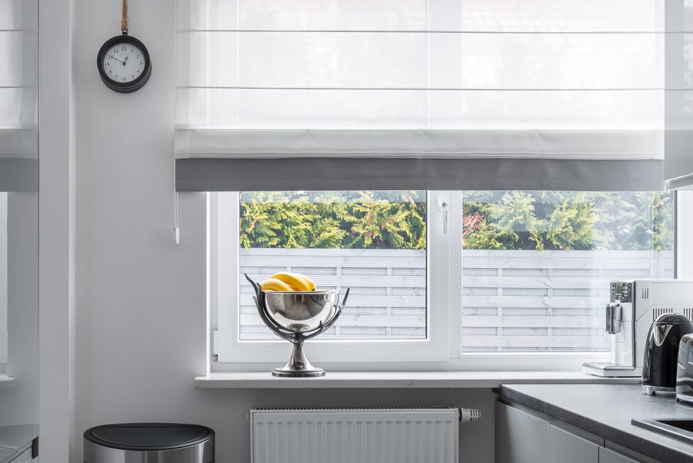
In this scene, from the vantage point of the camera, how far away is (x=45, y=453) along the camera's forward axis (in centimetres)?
349

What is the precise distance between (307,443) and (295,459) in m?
0.07

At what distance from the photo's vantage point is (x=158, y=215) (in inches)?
142

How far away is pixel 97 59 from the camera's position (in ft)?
11.8

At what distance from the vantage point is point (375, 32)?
11.8ft

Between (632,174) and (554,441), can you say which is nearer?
(554,441)

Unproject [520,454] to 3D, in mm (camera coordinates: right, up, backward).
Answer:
(553, -710, -3192)

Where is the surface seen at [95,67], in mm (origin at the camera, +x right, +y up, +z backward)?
(-853, 560, -3625)

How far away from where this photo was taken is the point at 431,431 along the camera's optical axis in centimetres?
344

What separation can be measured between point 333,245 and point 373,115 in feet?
1.62

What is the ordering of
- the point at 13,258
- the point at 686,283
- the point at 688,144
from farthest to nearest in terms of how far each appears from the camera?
the point at 686,283, the point at 688,144, the point at 13,258

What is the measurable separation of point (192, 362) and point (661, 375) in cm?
160

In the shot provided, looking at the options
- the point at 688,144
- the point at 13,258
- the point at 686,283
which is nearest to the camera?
the point at 13,258

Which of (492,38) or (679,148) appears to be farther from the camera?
(492,38)

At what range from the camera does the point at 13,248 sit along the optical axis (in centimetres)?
211

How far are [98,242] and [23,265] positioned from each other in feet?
4.80

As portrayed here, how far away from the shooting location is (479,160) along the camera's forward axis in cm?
353

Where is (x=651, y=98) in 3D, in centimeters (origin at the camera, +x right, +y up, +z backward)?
(107, 47, -350)

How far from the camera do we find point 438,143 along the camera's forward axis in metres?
3.52

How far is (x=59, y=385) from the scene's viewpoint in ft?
11.5

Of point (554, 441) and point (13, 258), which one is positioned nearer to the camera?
point (13, 258)

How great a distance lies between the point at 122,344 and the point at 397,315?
3.16 feet

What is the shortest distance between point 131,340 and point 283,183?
760mm
